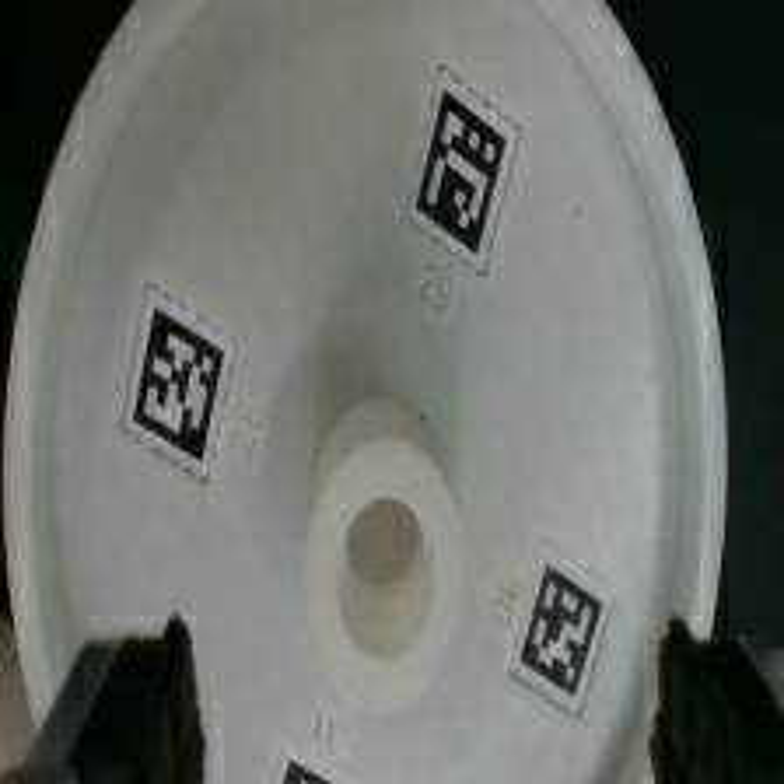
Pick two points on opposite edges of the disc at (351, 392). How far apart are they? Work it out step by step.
Physical size ≈ 18.9 cm
Edge pixels: (12, 392), (722, 392)
Apparent size = 722 − 12 = 710 px
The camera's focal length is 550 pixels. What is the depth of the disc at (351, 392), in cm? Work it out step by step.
Depth = focal length × physical size ÷ apparent size = 550 × 18.9 ÷ 710 = 14.6 cm
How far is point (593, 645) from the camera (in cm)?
17.7
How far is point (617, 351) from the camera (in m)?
0.17
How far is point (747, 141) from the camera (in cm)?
16.7
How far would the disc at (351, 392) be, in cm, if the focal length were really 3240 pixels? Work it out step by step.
Depth = focal length × physical size ÷ apparent size = 3240 × 18.9 ÷ 710 = 86.2 cm
